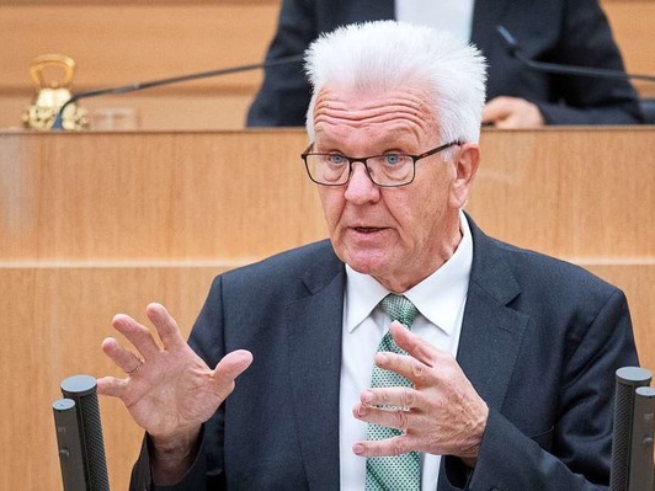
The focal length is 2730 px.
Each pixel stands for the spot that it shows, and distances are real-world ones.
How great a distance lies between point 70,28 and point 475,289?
5.59 metres

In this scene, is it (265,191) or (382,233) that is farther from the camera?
(265,191)

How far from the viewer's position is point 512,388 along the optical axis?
4.49 m

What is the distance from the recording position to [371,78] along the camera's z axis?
4.43 meters

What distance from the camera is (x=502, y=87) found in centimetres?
678

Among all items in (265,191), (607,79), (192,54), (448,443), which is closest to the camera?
(448,443)

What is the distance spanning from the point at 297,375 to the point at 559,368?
442 millimetres

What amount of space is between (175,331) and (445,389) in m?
0.44

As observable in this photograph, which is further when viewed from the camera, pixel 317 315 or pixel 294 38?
pixel 294 38

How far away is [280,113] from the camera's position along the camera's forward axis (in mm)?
7020

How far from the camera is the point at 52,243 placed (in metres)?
5.60

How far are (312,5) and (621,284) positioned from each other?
1883mm

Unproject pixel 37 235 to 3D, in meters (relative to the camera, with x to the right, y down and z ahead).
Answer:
(-0.59, -0.02, 5.60)

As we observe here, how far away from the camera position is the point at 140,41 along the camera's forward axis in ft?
32.8

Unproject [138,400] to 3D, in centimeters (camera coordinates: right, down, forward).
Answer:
(-28, 23, 411)

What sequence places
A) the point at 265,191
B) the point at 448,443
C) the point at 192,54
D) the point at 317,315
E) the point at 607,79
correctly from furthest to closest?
the point at 192,54 > the point at 607,79 > the point at 265,191 > the point at 317,315 > the point at 448,443

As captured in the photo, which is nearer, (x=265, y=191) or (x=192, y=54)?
(x=265, y=191)

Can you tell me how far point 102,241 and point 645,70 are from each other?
4.68m

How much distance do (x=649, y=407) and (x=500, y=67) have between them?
11.4 ft

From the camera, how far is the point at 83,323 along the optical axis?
218 inches

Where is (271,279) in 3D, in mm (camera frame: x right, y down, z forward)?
(-99, 61, 4828)

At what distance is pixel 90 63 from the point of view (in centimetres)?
997

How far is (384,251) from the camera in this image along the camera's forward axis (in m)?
4.45
